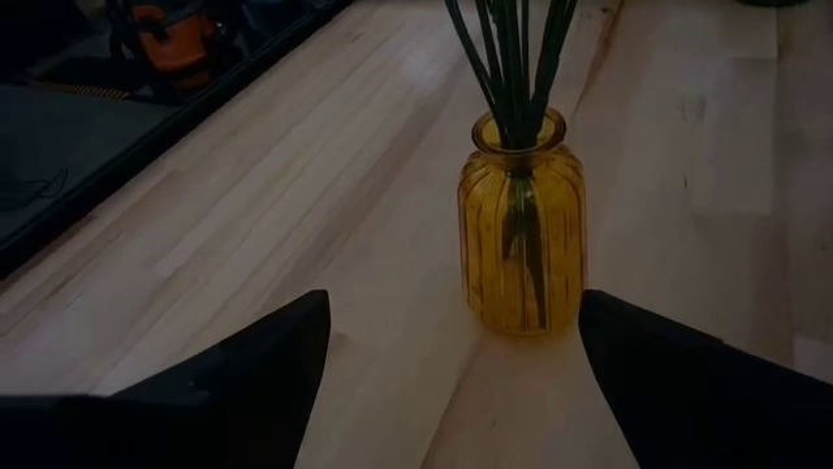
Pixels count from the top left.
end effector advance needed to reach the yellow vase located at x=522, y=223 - 7.7 cm
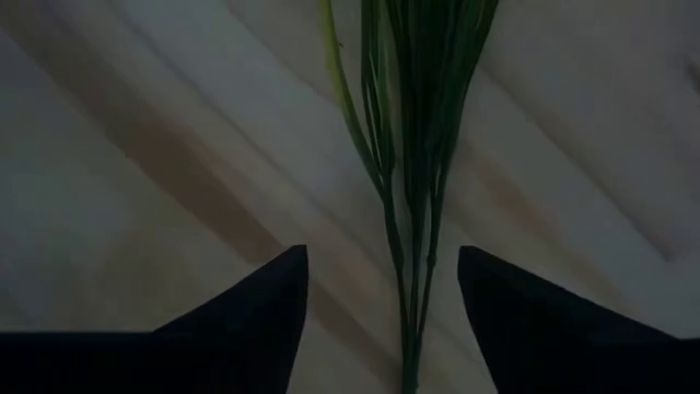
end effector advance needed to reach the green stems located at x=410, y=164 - 5.4 cm
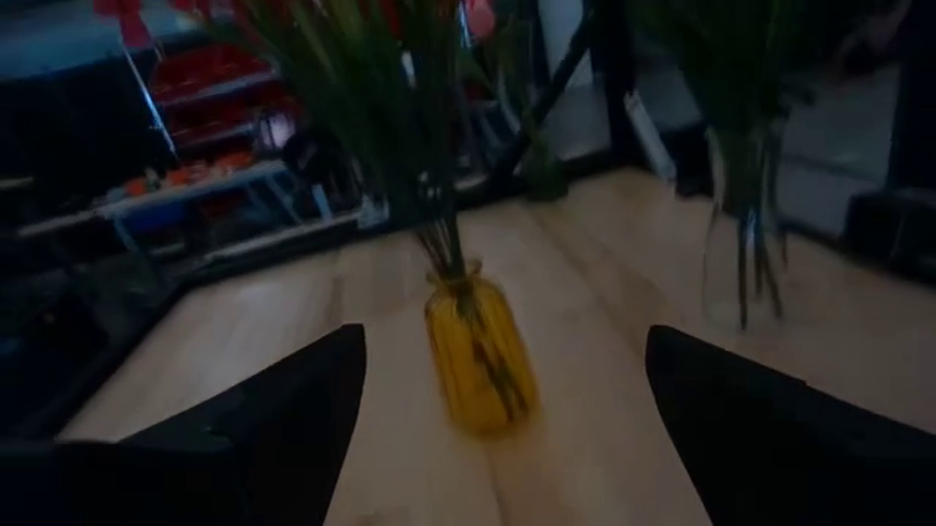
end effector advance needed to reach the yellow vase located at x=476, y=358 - 17.0 cm
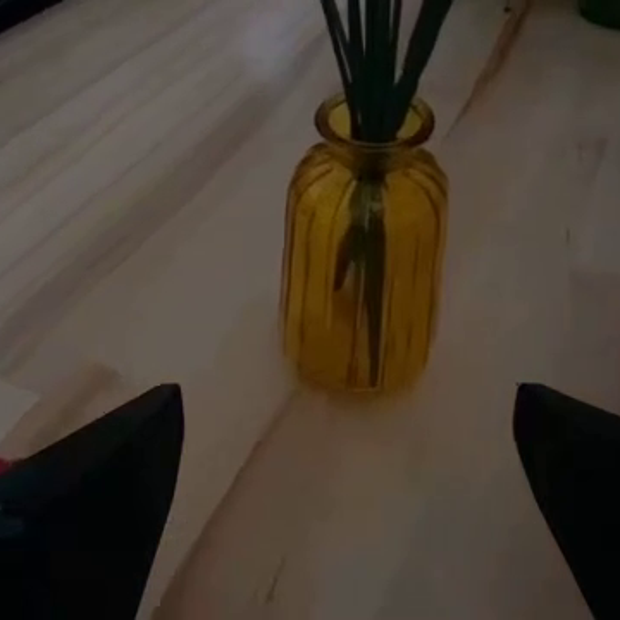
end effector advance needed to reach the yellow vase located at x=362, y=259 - 9.1 cm
